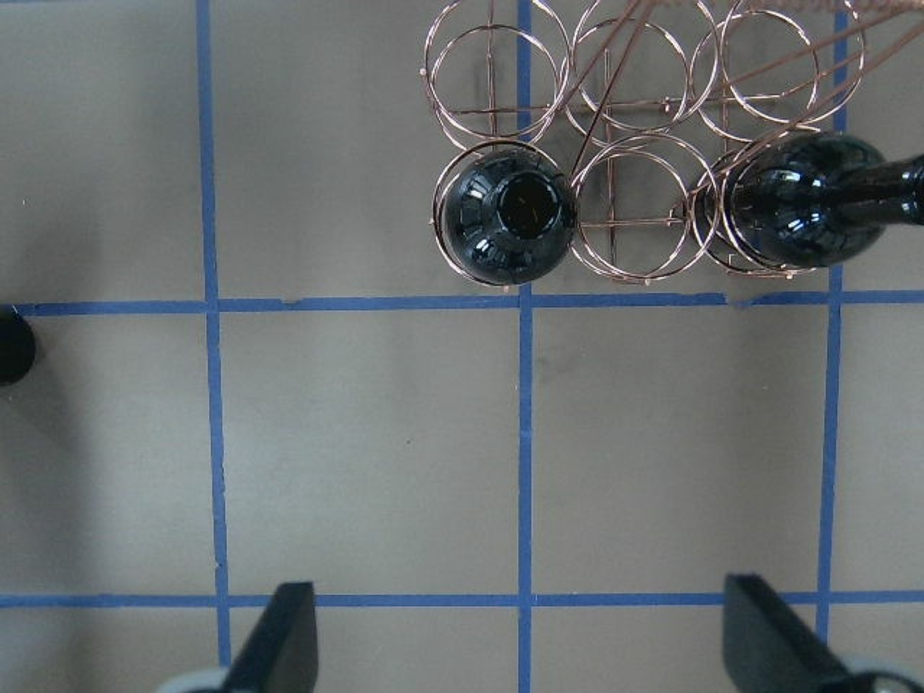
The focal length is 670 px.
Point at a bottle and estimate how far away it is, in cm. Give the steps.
Position in the image: (813, 201)
Opposite edges: (824, 133), (824, 266)
Apparent span = 266 - 133 = 133 px
Actual span ~ 6.8 cm
Distance = focal length * actual span / apparent span = 670 * 6.8 / 133 = 34.3 cm
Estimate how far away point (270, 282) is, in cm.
51.5
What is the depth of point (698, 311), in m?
0.512
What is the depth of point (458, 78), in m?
0.500
